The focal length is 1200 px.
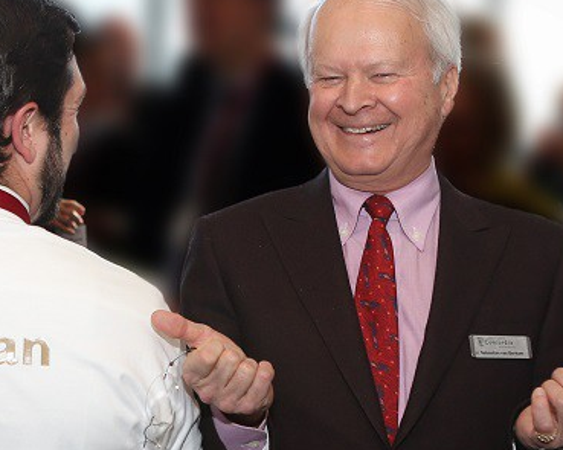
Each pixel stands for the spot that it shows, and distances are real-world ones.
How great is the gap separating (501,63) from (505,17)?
6.07 ft

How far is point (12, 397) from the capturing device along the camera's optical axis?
1503 millimetres

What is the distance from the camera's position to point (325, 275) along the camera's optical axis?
1956 mm

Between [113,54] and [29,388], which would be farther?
[113,54]

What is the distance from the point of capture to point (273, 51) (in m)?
3.43

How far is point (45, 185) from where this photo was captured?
1.71m

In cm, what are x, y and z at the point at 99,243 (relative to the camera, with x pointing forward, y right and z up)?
(401, -61, -6)

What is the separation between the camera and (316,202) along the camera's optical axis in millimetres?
2063

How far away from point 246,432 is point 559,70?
12.6ft

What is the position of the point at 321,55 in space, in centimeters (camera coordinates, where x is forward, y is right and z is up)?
(206, 7, 29)

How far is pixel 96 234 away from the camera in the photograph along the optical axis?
158 inches

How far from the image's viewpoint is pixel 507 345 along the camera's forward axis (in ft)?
6.34

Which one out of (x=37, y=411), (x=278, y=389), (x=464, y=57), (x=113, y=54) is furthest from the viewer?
(x=113, y=54)

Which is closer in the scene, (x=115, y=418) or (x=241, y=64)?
(x=115, y=418)

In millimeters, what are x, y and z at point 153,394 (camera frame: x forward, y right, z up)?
(1597, -171, -226)

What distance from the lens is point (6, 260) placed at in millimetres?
1566

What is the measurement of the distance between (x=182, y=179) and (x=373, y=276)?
194 centimetres

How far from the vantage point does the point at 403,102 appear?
2042 millimetres

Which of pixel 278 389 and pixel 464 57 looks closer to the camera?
pixel 278 389

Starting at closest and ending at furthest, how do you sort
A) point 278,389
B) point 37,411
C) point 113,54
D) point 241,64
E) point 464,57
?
point 37,411, point 278,389, point 464,57, point 241,64, point 113,54

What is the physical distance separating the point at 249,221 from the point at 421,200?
0.30 meters

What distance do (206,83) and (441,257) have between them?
1905 millimetres

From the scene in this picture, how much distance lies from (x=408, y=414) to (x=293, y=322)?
0.23 meters
